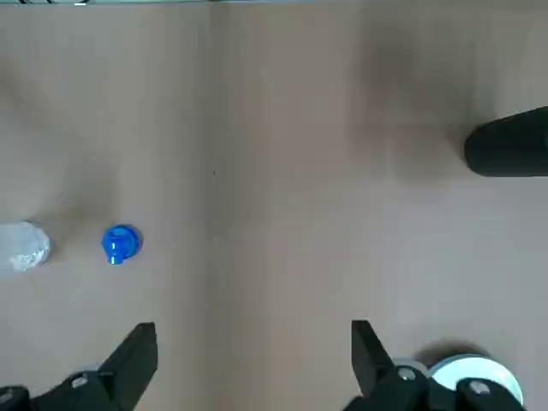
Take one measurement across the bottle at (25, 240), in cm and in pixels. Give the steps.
Real size: about 9.1 cm
Edges: (25, 221), (25, 270)
Size in pixels = 270 - 221 = 49 px
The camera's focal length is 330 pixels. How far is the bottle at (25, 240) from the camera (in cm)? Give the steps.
Depth = focal length * real size / size in pixels = 330 * 9.1 / 49 = 61.3 cm
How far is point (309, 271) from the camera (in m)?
0.62
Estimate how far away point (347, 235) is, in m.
0.61
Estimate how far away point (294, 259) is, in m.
0.61
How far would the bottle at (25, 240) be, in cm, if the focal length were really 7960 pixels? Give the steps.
Depth = focal length * real size / size in pixels = 7960 * 9.1 / 49 = 1478.3 cm
